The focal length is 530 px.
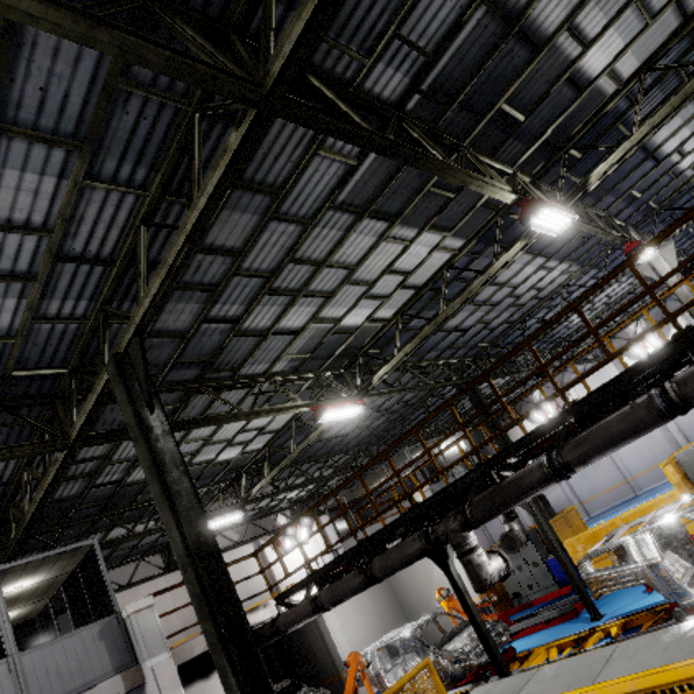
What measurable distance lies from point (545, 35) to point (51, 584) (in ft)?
53.8

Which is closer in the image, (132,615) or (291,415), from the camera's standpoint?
(132,615)

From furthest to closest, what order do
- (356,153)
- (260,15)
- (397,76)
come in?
(356,153), (397,76), (260,15)

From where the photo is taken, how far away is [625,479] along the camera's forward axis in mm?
31006

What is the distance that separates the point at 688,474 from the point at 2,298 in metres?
16.7

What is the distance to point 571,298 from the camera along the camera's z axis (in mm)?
20920

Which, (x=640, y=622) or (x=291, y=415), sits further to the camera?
(x=291, y=415)

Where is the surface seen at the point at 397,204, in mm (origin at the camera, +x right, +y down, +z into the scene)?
(1028, -2713, 10356)

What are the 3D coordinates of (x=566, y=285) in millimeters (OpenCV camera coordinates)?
(8042, -2191, 18531)

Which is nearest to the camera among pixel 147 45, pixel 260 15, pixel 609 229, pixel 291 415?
pixel 147 45

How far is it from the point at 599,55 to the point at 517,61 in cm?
194

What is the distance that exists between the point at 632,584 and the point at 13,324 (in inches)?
433

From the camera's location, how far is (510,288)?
16878 millimetres

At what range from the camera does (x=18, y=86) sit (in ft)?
19.5

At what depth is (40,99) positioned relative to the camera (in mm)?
6124

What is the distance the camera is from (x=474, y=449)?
30.9 feet

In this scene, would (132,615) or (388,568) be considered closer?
(388,568)

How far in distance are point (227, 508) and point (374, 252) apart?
12495 millimetres

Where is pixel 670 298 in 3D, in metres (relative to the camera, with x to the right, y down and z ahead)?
(19.00, -2.78, 29.11)

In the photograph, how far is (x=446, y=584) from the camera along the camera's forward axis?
18.8 meters

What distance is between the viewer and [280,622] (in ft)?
42.6

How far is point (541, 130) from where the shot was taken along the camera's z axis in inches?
407

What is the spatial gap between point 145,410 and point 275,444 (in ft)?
38.9
